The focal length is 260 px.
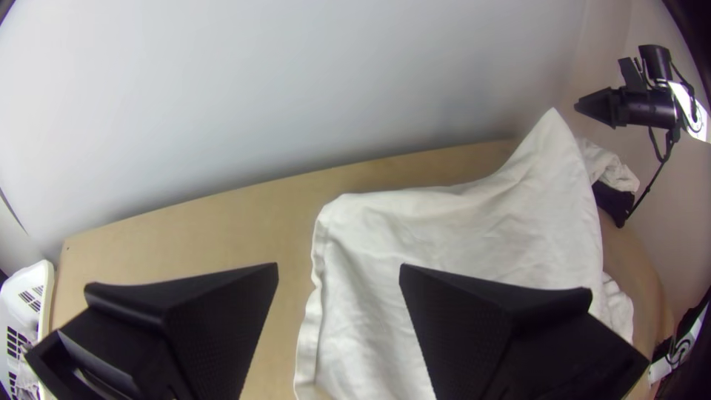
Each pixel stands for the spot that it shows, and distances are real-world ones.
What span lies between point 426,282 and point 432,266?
8.00 inches

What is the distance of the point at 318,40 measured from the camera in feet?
1.086

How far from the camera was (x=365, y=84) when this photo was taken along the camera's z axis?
412mm

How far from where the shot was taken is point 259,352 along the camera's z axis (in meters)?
0.203

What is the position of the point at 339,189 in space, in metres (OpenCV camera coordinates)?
(0.003, -0.022, 0.352)

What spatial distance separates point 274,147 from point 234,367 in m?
0.415

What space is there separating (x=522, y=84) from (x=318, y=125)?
603 mm

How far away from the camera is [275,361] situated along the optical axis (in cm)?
19.8

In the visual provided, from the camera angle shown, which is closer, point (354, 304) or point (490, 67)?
point (354, 304)

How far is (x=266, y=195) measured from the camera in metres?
0.339

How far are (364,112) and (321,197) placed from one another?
0.213 metres

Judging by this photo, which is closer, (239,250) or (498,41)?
(239,250)

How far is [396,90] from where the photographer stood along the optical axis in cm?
44.0

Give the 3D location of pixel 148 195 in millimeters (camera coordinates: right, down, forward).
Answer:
(-370, -18, 401)

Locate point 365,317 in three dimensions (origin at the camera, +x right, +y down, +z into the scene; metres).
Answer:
(0.027, 0.110, 0.231)

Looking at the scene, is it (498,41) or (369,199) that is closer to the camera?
(369,199)

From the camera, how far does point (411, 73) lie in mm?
422

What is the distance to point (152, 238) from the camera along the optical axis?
27.8 centimetres

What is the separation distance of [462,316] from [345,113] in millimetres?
431

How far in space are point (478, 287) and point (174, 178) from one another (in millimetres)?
490

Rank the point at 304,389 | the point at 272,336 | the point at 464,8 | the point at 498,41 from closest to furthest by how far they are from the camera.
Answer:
the point at 304,389, the point at 272,336, the point at 464,8, the point at 498,41

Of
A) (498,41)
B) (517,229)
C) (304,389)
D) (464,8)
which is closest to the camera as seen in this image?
(304,389)

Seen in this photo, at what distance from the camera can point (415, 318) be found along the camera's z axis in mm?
92
